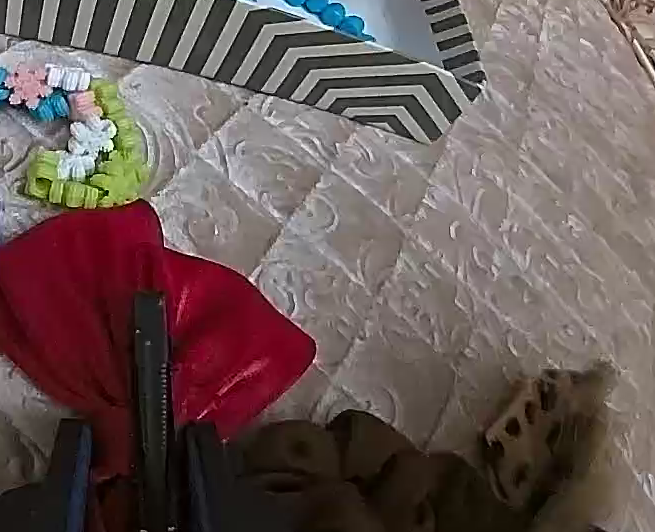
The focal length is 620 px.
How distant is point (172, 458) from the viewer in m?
0.112

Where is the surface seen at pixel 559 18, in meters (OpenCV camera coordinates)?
(0.189, -0.183, 0.425)

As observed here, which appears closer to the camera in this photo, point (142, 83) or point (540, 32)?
point (142, 83)

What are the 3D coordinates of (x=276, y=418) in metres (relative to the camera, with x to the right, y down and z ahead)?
(-0.012, 0.038, 0.151)

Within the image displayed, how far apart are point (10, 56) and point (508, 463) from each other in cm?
19.5

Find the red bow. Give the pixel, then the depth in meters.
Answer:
(141, 301), 0.121 meters

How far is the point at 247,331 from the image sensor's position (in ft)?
0.456

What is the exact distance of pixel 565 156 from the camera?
0.307m

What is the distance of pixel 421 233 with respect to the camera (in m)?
0.215

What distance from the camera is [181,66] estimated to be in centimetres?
19.4

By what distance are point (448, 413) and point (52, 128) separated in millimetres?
143

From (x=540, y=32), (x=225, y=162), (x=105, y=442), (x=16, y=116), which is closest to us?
(x=105, y=442)

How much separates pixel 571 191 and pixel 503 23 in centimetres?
13.1

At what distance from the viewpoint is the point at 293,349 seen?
5.68 inches

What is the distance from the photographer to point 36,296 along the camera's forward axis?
124 mm

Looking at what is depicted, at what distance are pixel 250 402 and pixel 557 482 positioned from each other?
0.297ft

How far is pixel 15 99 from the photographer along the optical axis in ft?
0.487

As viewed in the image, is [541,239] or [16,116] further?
[541,239]
